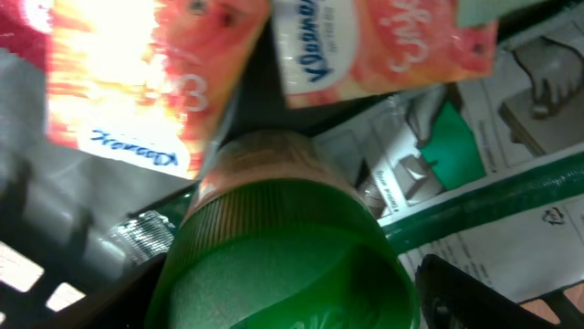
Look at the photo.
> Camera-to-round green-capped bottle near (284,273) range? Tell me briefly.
Around 67 mm.
